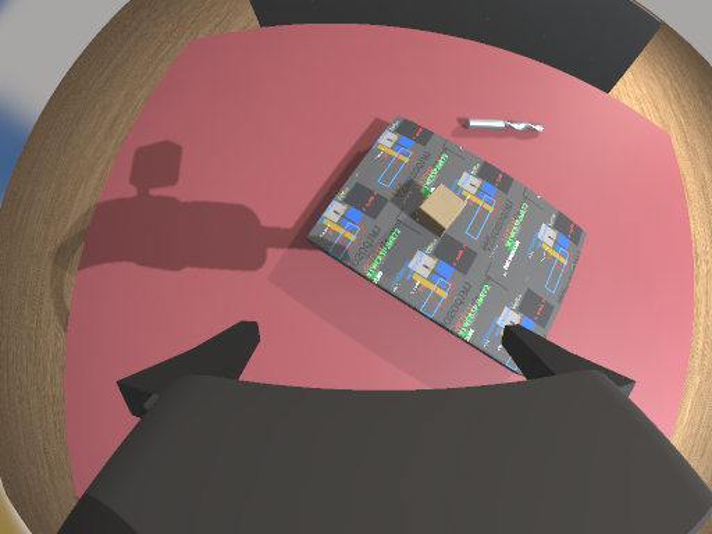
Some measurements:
* **point (555,107) or the book at (476,256) nearer camera:** The book at (476,256)
* **the block at (440,209) → the book at (476,256) length:** 5 cm
* **additional distance point (627,166) beyond the block at (440,209):** 4 cm
* **point (287,162) z-depth:** 25 cm
* **point (523,173) distance from lens:** 23 cm
* **extra camera distance point (35,274) compared to point (292,241):** 82 cm
* **measured depth of point (251,139):** 26 cm
* **point (627,166) distance from point (523,173):** 18 cm
